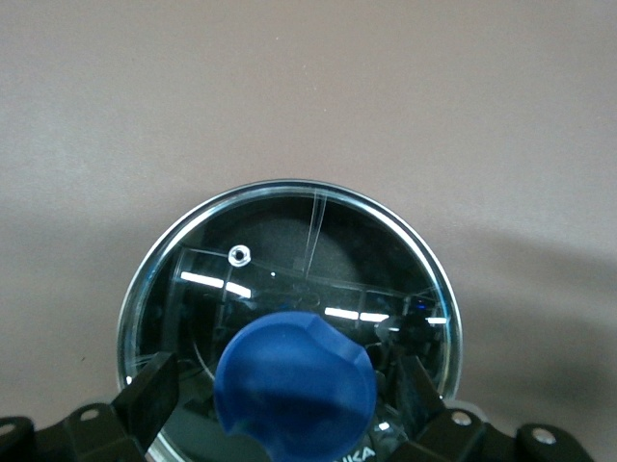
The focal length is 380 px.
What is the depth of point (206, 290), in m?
0.19
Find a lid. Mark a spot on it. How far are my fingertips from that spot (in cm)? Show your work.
Where the fingertips would meet: at (288, 376), depth ≈ 16.4 cm
Lid: at (292, 245), depth ≈ 20.1 cm
Forward = object depth - fingertip depth = 20.1 - 16.4 = 3.7 cm
Right of the fingertips ≈ 0.0 cm
Down from the fingertips ≈ -5.6 cm
Straight-line distance = sqrt(forward^2 + right^2 + down^2) = sqrt(3.7^2 + 0.0^2 + (-5.6)^2) = 6.7 cm
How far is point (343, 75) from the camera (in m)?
0.27
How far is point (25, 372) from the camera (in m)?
0.26
